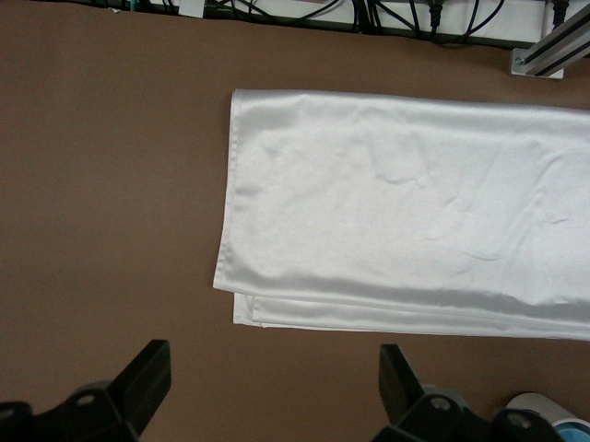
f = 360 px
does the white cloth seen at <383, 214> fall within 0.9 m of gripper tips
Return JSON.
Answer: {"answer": true}
